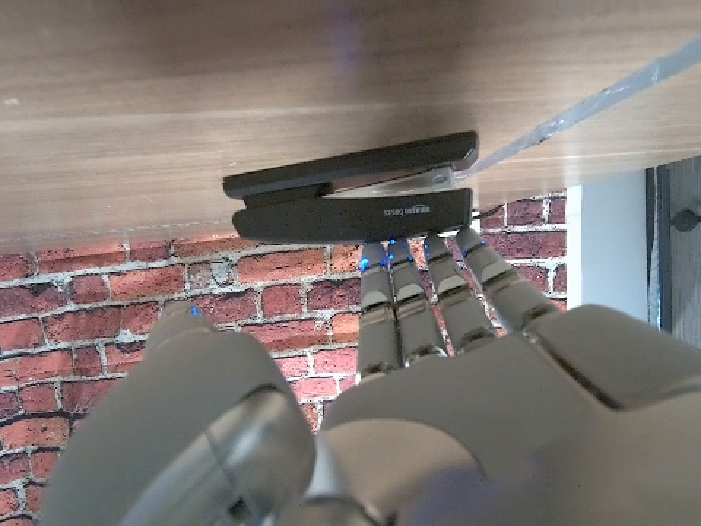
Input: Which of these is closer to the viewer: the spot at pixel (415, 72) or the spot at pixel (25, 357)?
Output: The spot at pixel (415, 72)
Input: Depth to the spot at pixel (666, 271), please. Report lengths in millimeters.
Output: Approximately 1440 millimetres
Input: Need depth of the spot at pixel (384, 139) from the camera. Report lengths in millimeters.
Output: Approximately 157 millimetres
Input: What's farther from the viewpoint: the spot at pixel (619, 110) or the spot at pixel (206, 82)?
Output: The spot at pixel (619, 110)
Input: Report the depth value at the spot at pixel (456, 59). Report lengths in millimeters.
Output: Approximately 90 millimetres
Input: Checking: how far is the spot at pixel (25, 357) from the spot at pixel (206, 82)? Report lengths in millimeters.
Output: Approximately 980 millimetres
